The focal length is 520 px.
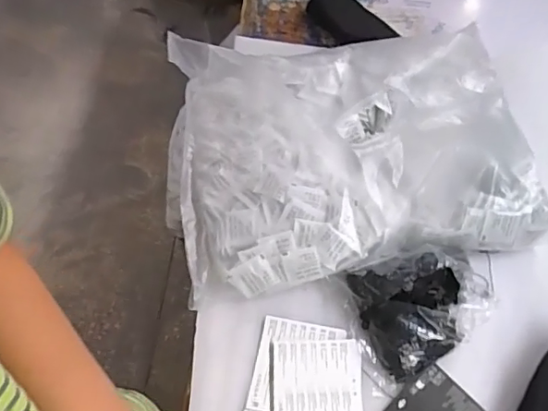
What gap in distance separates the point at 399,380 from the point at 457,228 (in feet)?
0.609

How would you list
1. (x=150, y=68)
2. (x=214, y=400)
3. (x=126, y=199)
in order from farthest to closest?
(x=150, y=68)
(x=126, y=199)
(x=214, y=400)

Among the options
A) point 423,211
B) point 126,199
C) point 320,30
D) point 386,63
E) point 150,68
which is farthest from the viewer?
point 150,68

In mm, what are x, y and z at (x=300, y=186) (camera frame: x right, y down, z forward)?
(31, -22, 584)

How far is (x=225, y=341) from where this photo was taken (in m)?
0.570

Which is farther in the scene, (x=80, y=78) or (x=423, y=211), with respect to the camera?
(x=80, y=78)

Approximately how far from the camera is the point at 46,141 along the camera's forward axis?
178.1 cm

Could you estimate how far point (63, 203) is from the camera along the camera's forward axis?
5.283 feet

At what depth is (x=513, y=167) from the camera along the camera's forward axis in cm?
60.4

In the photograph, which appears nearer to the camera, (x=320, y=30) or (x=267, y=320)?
(x=267, y=320)

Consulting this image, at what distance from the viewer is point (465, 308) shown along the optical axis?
1.854 feet

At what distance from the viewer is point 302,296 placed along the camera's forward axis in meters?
0.593

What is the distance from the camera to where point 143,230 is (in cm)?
151.4

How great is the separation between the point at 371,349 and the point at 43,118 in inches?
64.18

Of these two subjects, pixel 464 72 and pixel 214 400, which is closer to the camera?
pixel 214 400

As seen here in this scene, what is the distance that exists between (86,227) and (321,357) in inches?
46.85

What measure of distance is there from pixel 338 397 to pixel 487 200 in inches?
10.89

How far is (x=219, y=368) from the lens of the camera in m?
0.556

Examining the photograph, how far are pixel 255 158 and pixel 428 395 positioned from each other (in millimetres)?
323

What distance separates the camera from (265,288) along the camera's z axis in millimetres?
576

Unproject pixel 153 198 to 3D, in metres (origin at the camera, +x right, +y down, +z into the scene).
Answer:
(-0.349, -0.021, 1.549)

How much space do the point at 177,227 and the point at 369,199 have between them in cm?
94.8

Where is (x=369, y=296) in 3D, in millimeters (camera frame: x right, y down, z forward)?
(104, 100, 562)
